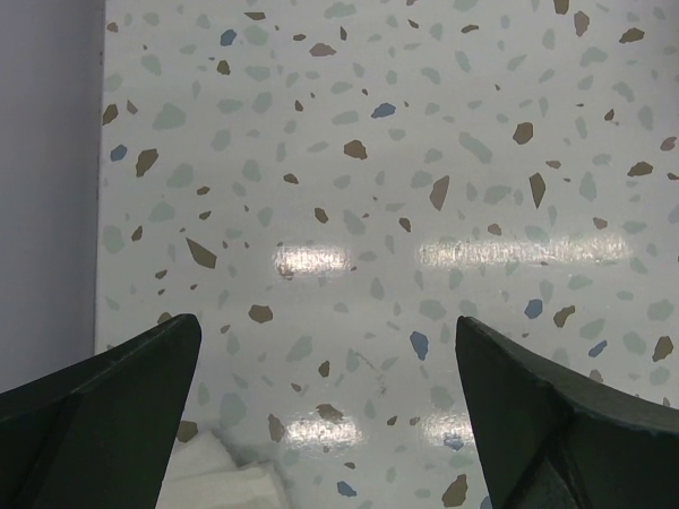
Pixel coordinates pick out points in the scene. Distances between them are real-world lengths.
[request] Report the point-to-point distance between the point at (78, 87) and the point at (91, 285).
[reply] I get 16.8 cm.
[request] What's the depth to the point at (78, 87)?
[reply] Roughly 37.3 cm.
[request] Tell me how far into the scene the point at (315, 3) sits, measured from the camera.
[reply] That's 36.3 cm.
